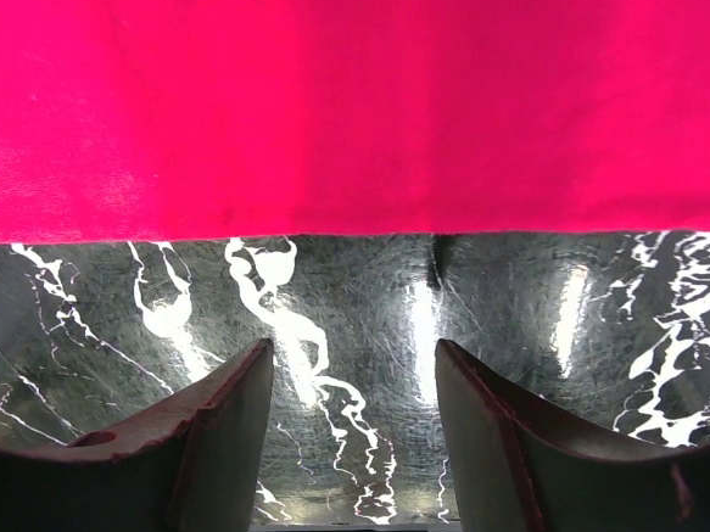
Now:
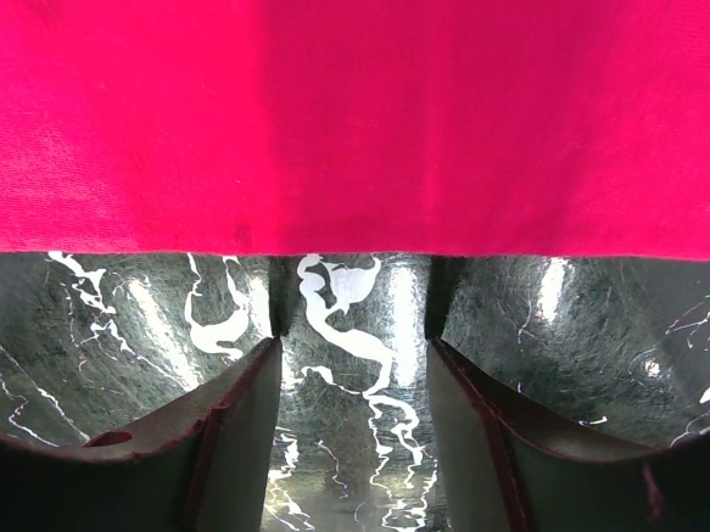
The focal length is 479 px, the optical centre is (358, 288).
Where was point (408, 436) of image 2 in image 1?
[359, 418]
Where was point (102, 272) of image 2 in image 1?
[59, 262]
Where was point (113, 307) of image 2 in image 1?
[73, 295]
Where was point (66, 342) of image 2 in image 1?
[37, 330]
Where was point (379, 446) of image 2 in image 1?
[334, 429]
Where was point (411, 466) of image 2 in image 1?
[368, 450]
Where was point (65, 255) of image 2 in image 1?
[25, 247]
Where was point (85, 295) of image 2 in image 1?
[48, 284]
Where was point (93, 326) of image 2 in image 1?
[58, 314]
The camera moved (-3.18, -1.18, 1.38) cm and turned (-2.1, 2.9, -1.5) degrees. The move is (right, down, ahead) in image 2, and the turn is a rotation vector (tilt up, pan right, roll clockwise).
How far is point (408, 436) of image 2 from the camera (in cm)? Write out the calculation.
Match in image 1: (359, 418)
Lens distortion: small
Without the rotation = (359, 418) rotated by (2.1, -2.9, 1.5) degrees = (332, 399)
Shift in x = 332 − 408 = -76 px
Pixels from centre = 332 − 358 = -26 px
Depth = (focal length × move right − pixels from centre × move ahead) / shift = (479 × (-3.18) − (-26) × 1.38) / (-76) = (-1523.22 − (-35.88)) / (-76) = -1487.34 / (-76) = 19.6 cm
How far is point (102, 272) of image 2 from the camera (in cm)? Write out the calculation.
Match in image 1: (59, 262)
Lens distortion: small
Without the rotation = (59, 262) rotated by (2.1, -2.9, 1.5) degrees = (24, 235)
Shift in x = 24 − 102 = -78 px
Pixels from centre = 24 − 358 = -334 px
Depth = (focal length × move right − pixels from centre × move ahead) / shift = (479 × (-3.18) − (-334) × 1.38) / (-78) = (-1523.22 − (-460.92)) / (-78) = -1062.3 / (-78) = 13.6 cm
